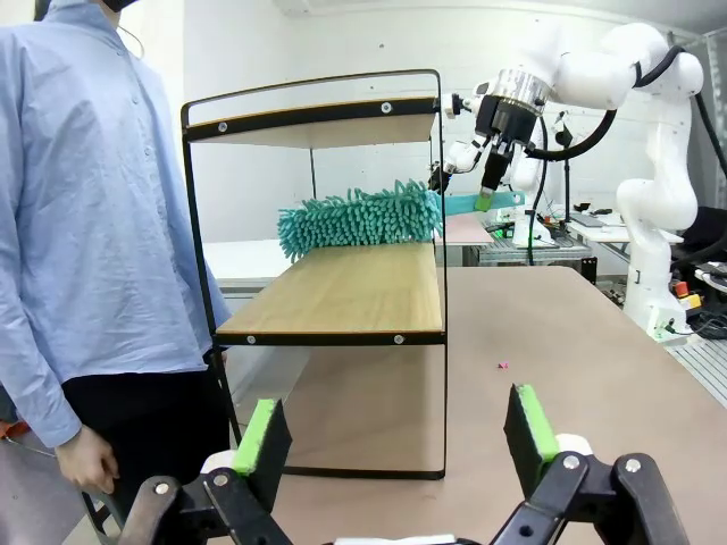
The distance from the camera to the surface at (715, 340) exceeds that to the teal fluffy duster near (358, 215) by 16.0 centimetres.
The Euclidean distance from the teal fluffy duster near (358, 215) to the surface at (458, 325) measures 27.1 centimetres.
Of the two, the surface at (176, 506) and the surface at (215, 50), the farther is the surface at (215, 50).
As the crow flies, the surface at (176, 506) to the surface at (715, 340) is 118.1 centimetres.
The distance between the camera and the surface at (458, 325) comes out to 73.0 centimetres.
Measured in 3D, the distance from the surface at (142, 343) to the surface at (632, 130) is 408.4 centimetres.
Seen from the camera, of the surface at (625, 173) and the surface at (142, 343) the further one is the surface at (625, 173).
